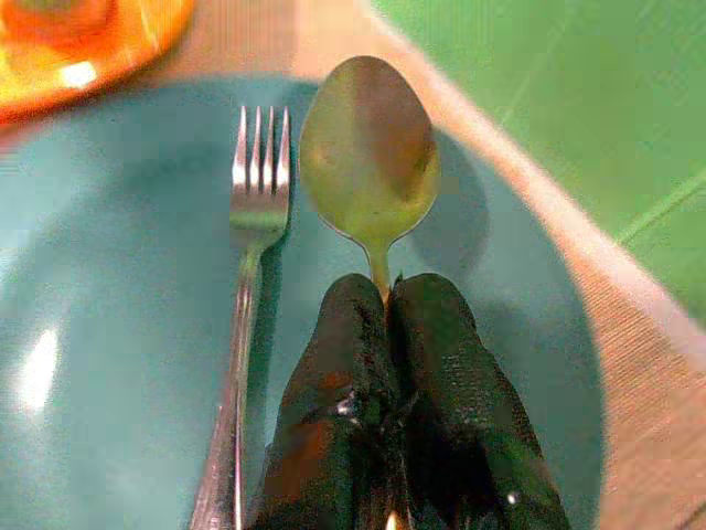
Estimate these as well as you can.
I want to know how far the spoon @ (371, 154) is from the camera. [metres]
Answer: 0.12 m
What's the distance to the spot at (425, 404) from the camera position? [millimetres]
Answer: 65 mm
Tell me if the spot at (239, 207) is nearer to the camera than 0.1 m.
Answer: No
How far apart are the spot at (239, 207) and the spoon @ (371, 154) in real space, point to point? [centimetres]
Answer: 7 cm
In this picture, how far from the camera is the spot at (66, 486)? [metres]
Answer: 0.13 m
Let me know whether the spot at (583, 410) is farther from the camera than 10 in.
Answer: No
